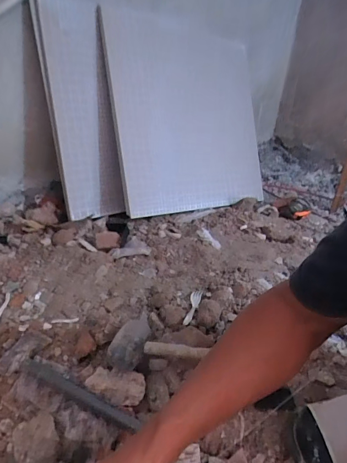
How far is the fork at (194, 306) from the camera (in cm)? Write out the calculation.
Edge pixels: (197, 290), (187, 325)
Actual span ~ 7.9 cm
Apparent span = sqrt((197 - 187)**2 + (325 - 290)**2) = 36 px
Focal length ~ 340 px
Depth = focal length * actual span / apparent span = 340 * 7.9 / 36 = 74.6 cm
